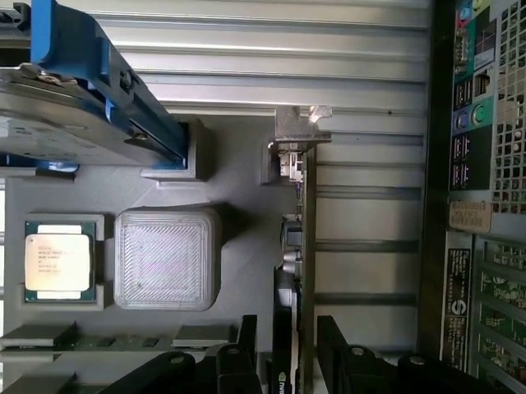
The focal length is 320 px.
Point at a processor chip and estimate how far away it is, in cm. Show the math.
Pixel: (57, 258)
Opposite edges: (25, 263), (89, 263)
Span in the image = 89 − 25 = 64 px
True span ≈ 4.2 cm
Depth = focal length × true span ÷ span in the image = 320 × 4.2 ÷ 64 = 21.0 cm
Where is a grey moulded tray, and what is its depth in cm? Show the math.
Pixel: (167, 246)
Opposite edges: (115, 256), (220, 258)
Span in the image = √((220 − 115)² + (258 − 256)²) = 105 px
True span ≈ 2.9 cm
Depth = focal length × true span ÷ span in the image = 320 × 2.9 ÷ 105 = 8.8 cm
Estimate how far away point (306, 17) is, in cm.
23.5
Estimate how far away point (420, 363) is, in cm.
8.9
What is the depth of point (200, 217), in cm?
8.9
